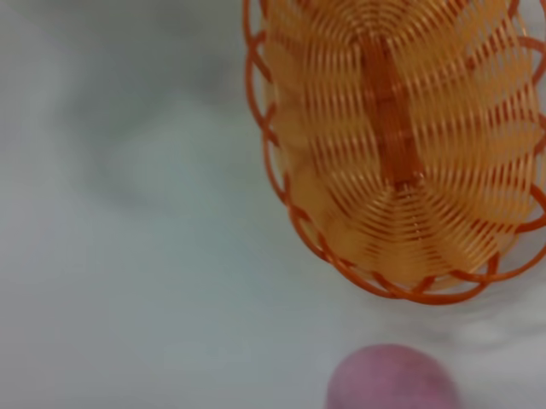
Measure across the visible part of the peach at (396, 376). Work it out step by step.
Real size: about 4.9 cm
Opposite edges: (331, 376), (449, 376)
Size in the image = 449 - 331 = 118 px
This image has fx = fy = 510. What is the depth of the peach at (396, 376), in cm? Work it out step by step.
Distance = focal length * real size / size in the image = 510 * 4.9 / 118 = 21.2 cm
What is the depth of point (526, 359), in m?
0.219
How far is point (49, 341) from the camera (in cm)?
23.3
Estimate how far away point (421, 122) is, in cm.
23.1
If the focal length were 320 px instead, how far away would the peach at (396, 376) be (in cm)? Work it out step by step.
Distance = focal length * real size / size in the image = 320 * 4.9 / 118 = 13.3 cm
